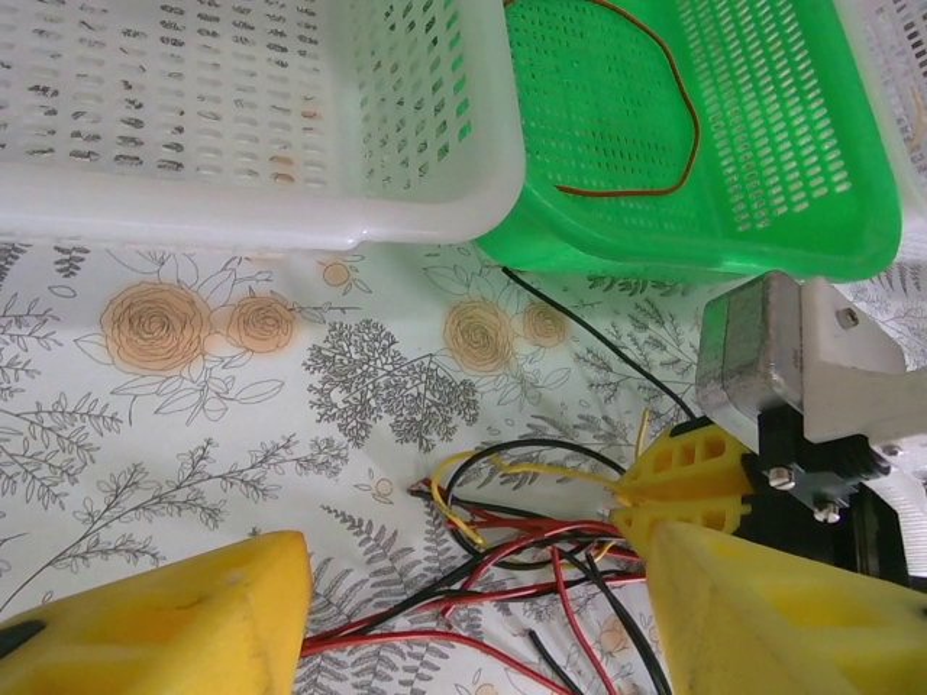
Suppose the image is mirrored across its vertical midline. Is the green plastic basket at (790,191) then right or left of centre? left
Moving sideways, through which edge could the green plastic basket at (790,191) leave the frame only after the longer trip: left or right? left
Would rotating the camera to the left push the white basket at (252,123) further from the centre of view? no
